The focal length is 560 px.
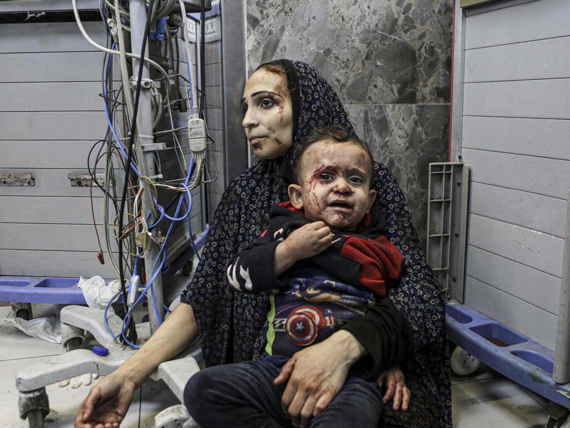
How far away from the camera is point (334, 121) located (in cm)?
161

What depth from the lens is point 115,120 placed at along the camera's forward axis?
2088 mm

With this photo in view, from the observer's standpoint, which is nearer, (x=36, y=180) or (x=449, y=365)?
(x=449, y=365)

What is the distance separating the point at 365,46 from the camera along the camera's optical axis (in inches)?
76.8

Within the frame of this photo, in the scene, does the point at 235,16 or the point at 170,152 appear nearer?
the point at 235,16

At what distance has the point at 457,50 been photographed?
1.91m

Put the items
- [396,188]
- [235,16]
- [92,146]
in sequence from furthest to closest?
1. [92,146]
2. [235,16]
3. [396,188]

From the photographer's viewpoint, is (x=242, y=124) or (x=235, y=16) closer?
(x=242, y=124)

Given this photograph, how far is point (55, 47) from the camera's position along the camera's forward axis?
2227 millimetres

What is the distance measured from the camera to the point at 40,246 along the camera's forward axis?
2.40 meters

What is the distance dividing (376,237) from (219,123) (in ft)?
4.40

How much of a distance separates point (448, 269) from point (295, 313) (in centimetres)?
92

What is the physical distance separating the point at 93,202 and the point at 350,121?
1103mm

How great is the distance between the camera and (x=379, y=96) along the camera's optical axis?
1997 mm

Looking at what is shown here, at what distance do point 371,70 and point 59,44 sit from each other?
1207 mm

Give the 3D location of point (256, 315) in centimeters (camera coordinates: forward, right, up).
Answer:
(150, -7, -27)

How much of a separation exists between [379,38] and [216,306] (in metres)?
1.07

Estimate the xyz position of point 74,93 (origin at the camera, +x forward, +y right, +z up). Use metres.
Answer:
(2.25, -0.82, 0.47)

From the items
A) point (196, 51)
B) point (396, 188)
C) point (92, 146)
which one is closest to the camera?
point (396, 188)

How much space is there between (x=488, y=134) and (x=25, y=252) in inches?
74.6

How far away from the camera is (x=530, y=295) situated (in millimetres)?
1701

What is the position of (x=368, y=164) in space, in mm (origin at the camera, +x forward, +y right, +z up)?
(1396, 207, 123)

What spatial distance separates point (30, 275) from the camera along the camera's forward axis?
2.44 metres
